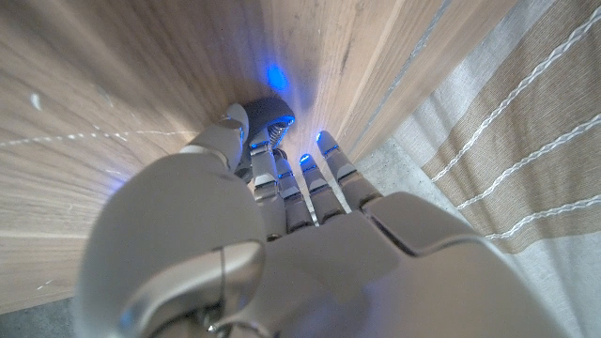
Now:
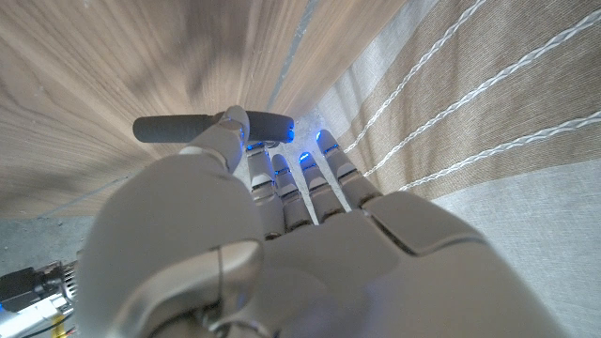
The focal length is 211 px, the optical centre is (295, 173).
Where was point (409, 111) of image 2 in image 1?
[525, 128]
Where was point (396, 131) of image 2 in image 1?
[506, 153]
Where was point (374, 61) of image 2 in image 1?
[463, 83]
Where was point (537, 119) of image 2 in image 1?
out of view
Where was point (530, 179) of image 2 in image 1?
out of view
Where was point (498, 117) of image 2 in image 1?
out of view
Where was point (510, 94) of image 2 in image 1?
out of view
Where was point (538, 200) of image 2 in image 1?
out of view
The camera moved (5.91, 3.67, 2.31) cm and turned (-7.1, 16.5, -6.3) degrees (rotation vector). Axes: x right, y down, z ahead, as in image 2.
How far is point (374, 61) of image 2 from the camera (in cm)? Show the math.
In image 1: (463, 83)
Lens distortion: small, but non-square pixels can throw off triangulation
Depth by eye ≈ 50.8 cm
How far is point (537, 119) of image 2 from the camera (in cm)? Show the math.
In image 1: out of view, so can't triangulate
Depth by eye ≈ 32.1 cm
